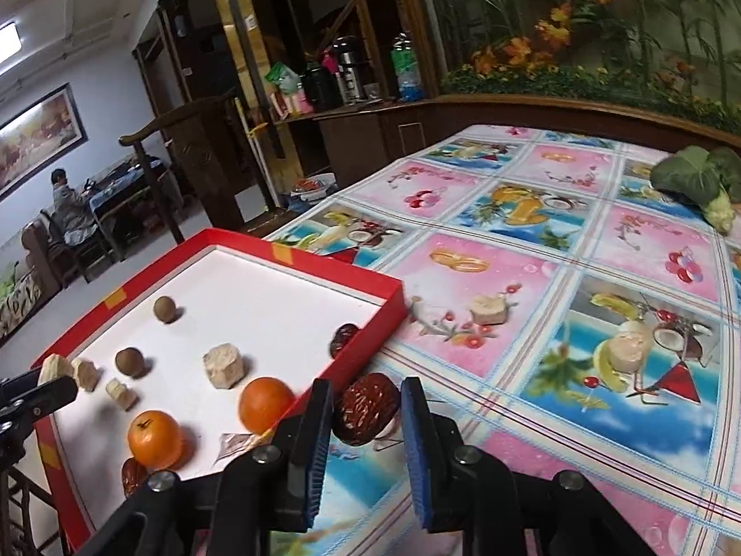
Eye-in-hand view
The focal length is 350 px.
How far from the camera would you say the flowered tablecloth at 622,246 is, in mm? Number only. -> 237
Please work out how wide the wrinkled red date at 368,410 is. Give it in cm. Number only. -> 2.7
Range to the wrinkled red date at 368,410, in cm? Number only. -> 11.3
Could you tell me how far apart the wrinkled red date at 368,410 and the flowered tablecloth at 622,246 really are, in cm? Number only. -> 26.8
